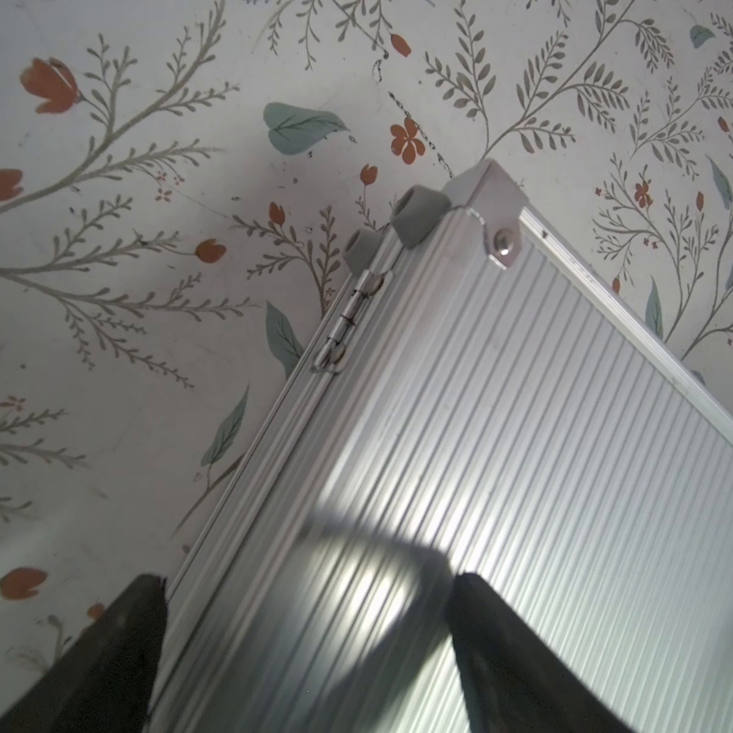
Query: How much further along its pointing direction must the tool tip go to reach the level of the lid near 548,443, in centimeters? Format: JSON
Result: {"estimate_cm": 2.4}
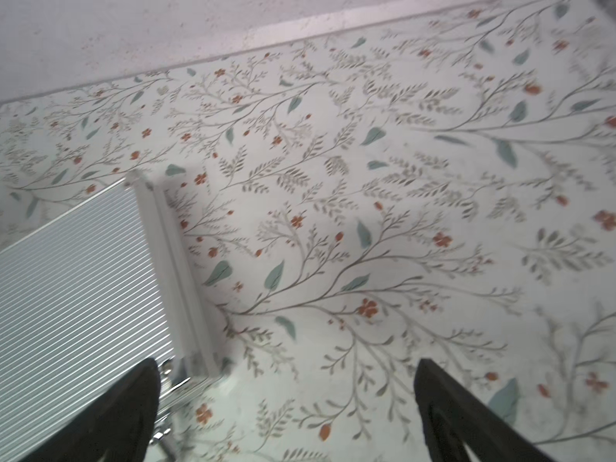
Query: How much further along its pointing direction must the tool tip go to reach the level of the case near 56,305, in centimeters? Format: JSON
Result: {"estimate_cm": 11.4}
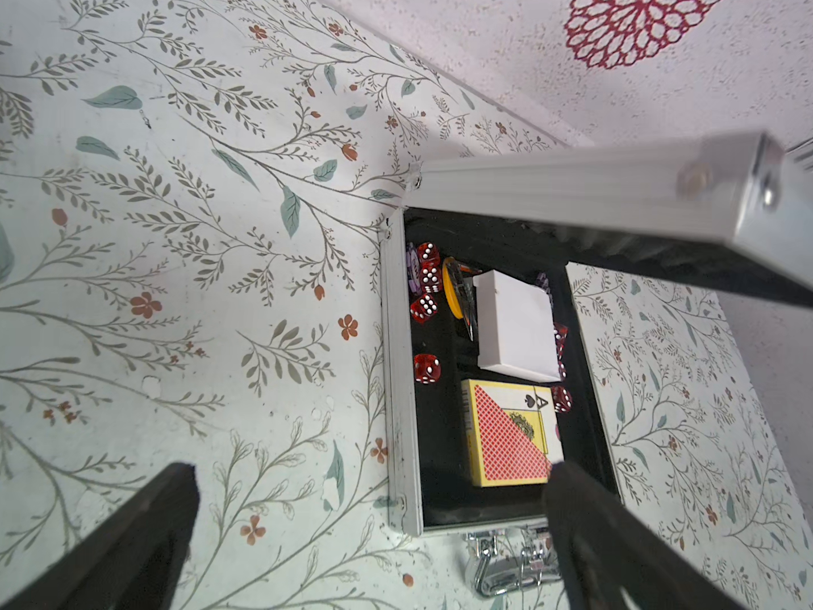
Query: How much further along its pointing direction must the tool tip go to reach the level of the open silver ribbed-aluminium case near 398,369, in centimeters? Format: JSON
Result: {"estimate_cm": 14.3}
